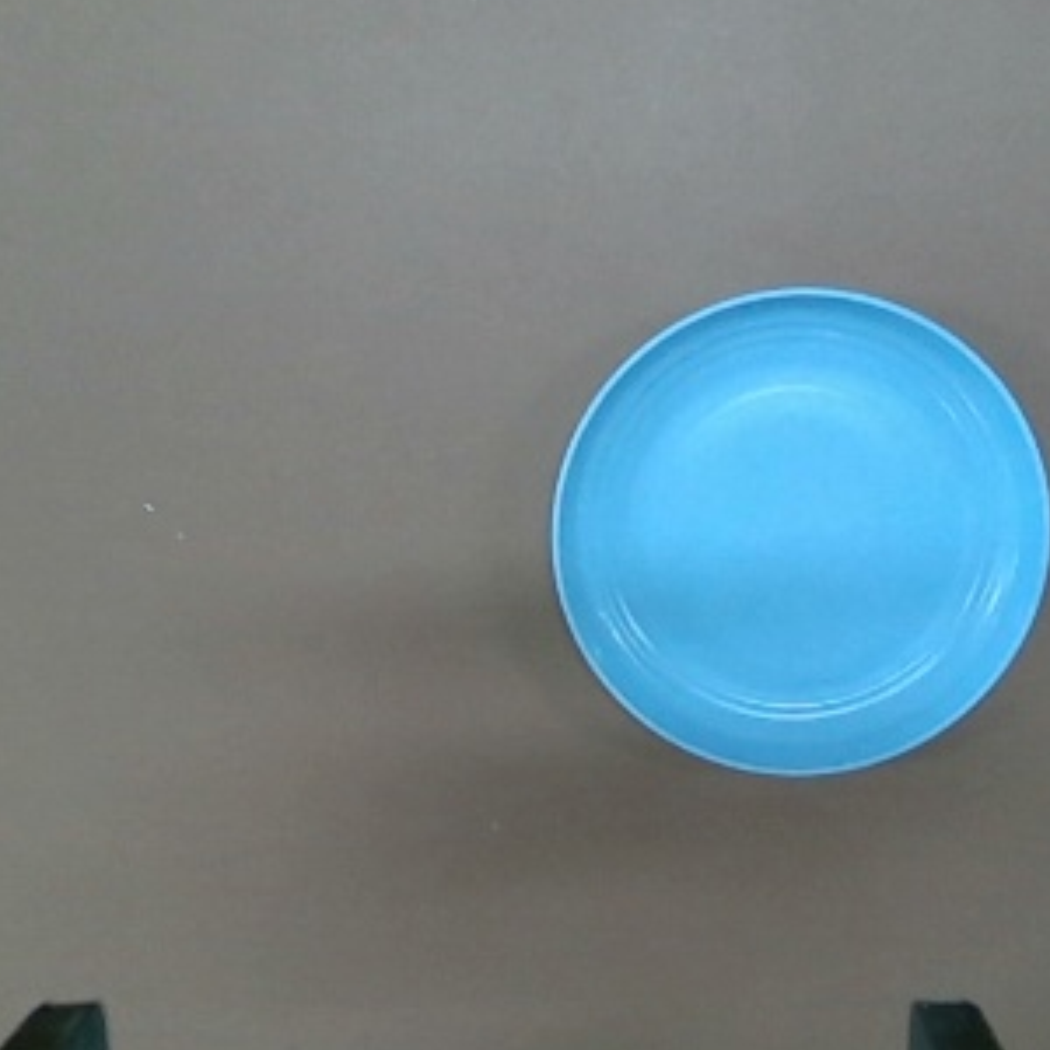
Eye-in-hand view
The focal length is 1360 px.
Does the round shallow blue plate @ (803, 537) stretch wider than 8.9cm? Answer yes or no.
Answer: yes
What's the camera depth reading for the round shallow blue plate @ (803, 537)? Reply in plain English.
Answer: The round shallow blue plate @ (803, 537) sits about 55.6cm away.
